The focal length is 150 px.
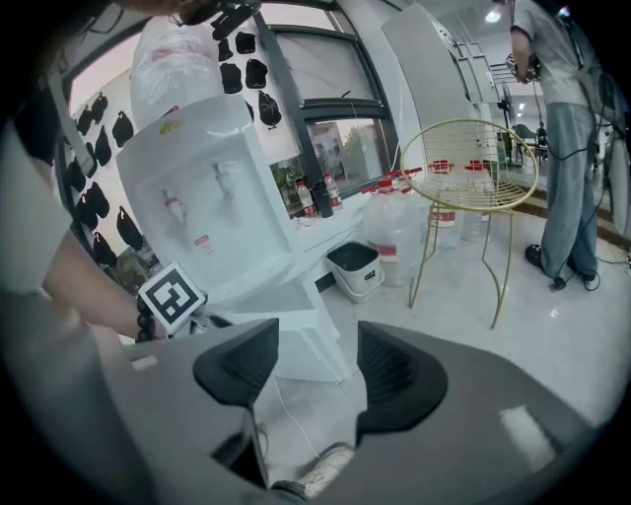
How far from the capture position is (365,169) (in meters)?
1.239

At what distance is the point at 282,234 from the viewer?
34.7 centimetres

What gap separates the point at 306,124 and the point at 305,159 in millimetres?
237

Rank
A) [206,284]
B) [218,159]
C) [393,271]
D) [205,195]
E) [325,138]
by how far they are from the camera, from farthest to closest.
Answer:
[325,138] > [393,271] > [206,284] > [205,195] > [218,159]

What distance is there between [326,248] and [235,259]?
0.539 m

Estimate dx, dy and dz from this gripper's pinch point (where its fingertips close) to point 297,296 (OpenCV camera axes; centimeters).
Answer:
(-6.2, 10.7, 38.6)

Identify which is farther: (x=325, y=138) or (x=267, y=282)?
(x=325, y=138)

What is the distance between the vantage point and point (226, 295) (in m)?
0.301

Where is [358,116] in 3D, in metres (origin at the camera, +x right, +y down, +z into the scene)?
(0.344, -1.119, 0.980)

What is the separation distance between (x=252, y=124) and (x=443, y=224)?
40.81 inches

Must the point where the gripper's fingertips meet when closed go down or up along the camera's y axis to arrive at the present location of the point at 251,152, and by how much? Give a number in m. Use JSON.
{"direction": "up", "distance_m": 0.252}

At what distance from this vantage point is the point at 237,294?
29.9 centimetres

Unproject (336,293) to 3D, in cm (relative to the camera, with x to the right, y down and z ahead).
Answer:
(11.0, 25.0, 82.7)

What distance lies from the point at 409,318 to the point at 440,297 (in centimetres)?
19.1

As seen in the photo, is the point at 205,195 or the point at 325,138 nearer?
the point at 205,195

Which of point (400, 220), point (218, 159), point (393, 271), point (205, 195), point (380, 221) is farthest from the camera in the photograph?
point (393, 271)

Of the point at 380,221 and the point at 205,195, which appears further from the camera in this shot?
the point at 380,221

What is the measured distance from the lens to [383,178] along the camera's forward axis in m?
1.266

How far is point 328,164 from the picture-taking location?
1053 millimetres

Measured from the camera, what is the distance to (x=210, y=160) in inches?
8.86

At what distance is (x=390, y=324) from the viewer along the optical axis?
22.22 inches

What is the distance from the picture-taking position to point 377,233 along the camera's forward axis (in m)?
0.651

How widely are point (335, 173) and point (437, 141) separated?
0.887 m

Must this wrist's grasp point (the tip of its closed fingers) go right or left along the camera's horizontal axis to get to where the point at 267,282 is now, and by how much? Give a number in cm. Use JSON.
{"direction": "left", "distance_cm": 10.7}

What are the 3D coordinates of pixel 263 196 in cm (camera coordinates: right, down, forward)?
(-11.9, -11.7, 30.7)

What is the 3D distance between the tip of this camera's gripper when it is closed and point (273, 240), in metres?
0.279

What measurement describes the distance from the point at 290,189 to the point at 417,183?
2.659ft
